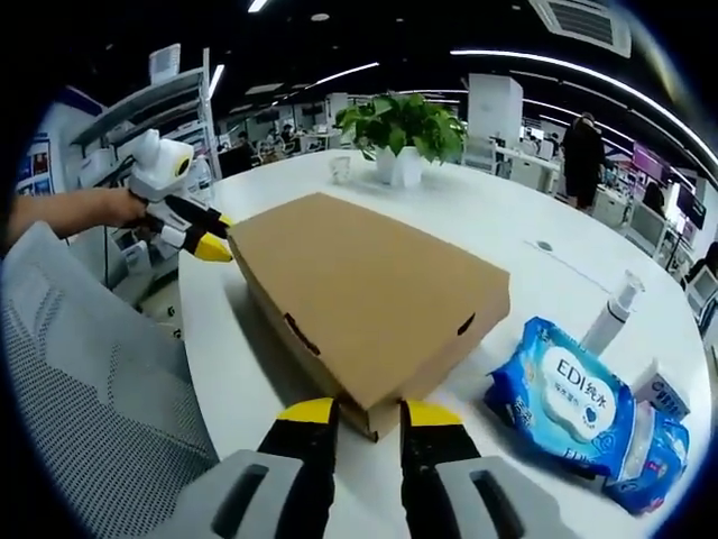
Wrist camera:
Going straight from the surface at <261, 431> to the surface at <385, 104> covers 65.9 centimetres.
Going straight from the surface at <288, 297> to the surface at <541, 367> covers 21.3 centimetres.
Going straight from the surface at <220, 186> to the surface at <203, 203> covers 98.7 centimetres.
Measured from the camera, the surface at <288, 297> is 15.5 centimetres away.
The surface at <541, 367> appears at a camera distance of 15.8 centimetres.
